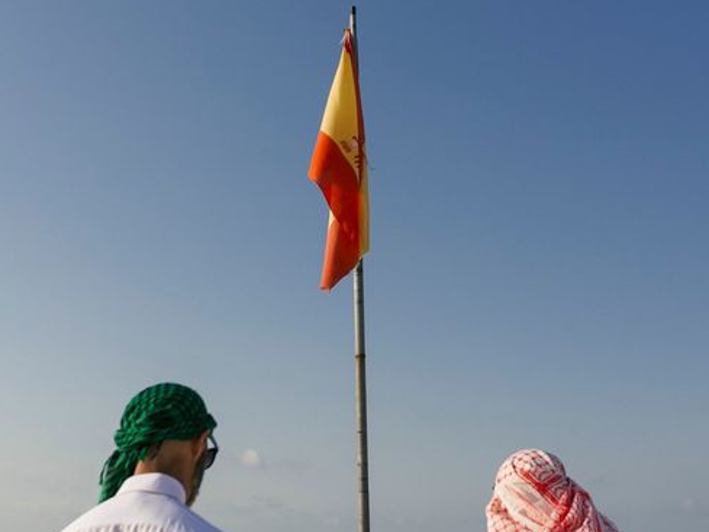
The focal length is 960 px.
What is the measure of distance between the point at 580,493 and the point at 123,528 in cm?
141

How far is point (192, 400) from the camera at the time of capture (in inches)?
103

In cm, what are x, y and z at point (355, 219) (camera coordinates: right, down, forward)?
(1, -39, 812)

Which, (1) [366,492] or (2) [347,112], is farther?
(2) [347,112]

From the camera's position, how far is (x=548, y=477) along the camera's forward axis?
2977 millimetres

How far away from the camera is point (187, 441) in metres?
2.60

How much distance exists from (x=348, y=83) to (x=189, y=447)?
247 inches

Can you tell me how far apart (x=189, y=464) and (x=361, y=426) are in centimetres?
456

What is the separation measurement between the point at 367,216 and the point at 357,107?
1020 millimetres

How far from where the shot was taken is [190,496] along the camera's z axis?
8.52 ft

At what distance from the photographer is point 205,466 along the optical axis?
2681 mm

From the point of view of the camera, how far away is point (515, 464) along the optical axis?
304 cm

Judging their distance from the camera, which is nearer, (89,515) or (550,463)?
(89,515)

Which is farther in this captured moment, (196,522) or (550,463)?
(550,463)

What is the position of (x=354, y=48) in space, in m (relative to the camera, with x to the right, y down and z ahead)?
(0.00, -1.96, 8.67)

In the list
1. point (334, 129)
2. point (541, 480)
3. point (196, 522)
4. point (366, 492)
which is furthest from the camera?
point (334, 129)

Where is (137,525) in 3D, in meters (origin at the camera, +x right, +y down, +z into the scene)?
(-0.54, 0.65, 2.40)

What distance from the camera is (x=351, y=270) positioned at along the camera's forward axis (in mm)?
7864

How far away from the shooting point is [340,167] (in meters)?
8.28

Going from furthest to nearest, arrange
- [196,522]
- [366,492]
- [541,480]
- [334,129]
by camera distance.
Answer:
1. [334,129]
2. [366,492]
3. [541,480]
4. [196,522]

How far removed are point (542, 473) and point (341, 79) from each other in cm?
603

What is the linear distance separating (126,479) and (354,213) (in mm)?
5669

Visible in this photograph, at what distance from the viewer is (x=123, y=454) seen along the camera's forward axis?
2.63 m
